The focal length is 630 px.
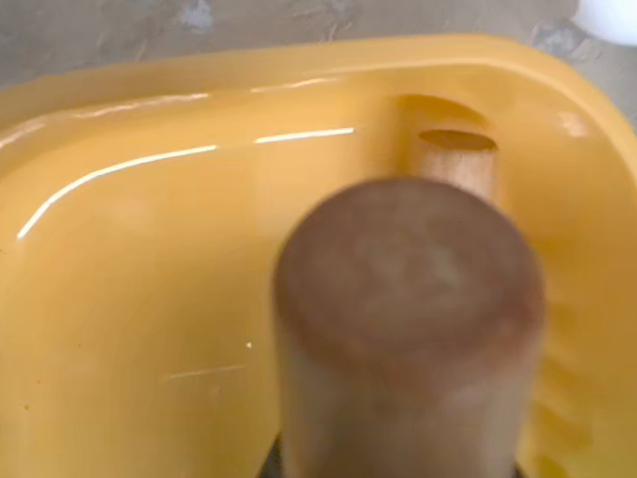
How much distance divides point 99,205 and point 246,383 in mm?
56

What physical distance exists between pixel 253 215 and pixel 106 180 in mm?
37

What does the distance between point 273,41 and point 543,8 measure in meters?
0.083

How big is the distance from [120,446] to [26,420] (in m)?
0.022

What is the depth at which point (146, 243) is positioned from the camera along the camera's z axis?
170mm

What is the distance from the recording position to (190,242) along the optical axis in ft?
0.565

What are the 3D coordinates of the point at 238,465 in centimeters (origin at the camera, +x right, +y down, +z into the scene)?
(-1.9, 5.2, 18.0)

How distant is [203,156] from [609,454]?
0.119 metres

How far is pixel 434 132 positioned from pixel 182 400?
0.089m

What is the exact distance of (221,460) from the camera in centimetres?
18.0

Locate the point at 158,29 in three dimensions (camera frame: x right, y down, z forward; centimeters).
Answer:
(-4.0, -5.1, 16.2)

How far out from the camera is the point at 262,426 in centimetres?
18.0

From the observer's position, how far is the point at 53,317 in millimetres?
169

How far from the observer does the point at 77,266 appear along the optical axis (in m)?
0.169

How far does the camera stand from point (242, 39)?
0.544ft

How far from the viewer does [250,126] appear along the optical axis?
0.170m

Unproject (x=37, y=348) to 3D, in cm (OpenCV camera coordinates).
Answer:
(-6.5, 2.2, 16.9)

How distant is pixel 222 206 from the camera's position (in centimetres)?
17.2
